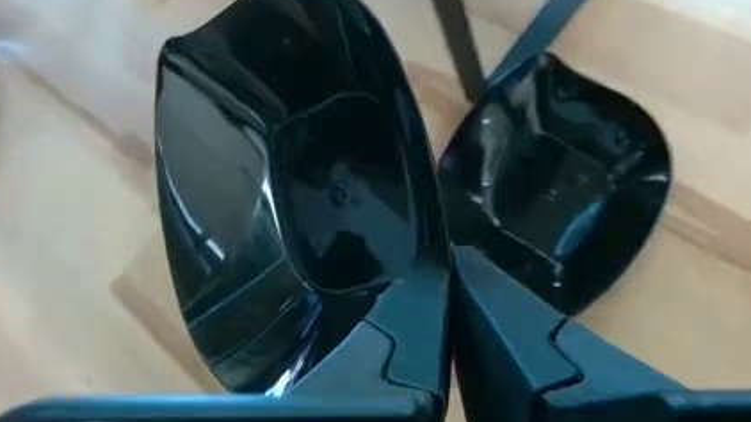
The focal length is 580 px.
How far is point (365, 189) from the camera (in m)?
0.13
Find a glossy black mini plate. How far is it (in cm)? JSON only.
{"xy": [556, 166], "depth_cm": 23.0}
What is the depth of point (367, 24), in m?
0.13
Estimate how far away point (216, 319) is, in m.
0.14
